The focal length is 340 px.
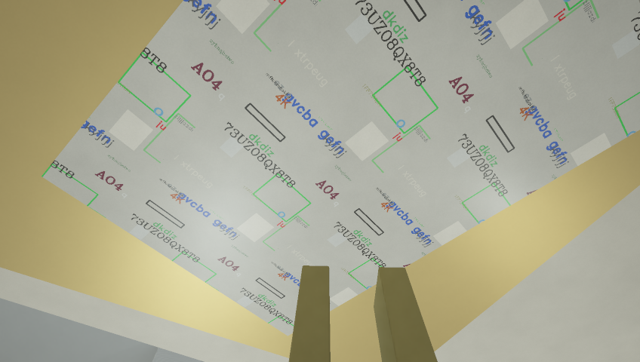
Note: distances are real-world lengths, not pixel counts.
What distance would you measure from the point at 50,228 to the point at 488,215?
0.29 m

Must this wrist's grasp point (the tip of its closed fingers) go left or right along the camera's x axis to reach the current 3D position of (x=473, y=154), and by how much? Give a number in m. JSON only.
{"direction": "right", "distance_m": 0.080}

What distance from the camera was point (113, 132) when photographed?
0.628ft

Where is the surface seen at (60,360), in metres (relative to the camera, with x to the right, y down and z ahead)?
(-1.130, 0.779, 1.491)

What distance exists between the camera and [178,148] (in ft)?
0.65

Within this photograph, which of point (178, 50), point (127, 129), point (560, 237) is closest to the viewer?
point (178, 50)

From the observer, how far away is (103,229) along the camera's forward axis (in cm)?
22.8

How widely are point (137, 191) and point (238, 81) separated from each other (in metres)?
0.10

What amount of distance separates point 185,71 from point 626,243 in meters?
0.30

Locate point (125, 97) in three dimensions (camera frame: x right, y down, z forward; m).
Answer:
(-0.103, -0.044, 0.181)

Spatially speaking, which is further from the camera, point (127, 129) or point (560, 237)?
point (560, 237)

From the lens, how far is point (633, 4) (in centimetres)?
16.0

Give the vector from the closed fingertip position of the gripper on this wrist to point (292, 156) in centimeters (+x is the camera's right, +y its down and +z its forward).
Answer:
(-2.6, -4.7, 9.4)

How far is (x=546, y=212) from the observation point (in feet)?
0.73

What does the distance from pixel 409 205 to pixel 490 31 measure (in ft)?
0.35

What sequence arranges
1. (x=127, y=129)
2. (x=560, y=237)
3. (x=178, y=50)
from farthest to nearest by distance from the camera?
1. (x=560, y=237)
2. (x=127, y=129)
3. (x=178, y=50)

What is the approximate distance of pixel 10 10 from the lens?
160 mm

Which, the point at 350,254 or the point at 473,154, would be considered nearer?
the point at 473,154

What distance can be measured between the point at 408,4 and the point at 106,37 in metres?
0.14

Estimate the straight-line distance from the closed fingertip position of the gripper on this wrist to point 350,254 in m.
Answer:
0.14

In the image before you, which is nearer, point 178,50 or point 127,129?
point 178,50

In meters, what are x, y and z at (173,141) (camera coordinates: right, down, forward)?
(-0.083, -0.022, 0.194)

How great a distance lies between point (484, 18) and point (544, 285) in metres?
0.21

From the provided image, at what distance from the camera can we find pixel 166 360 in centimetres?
133.6

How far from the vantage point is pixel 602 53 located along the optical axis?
6.74 inches

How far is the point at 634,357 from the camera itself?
31.0 centimetres
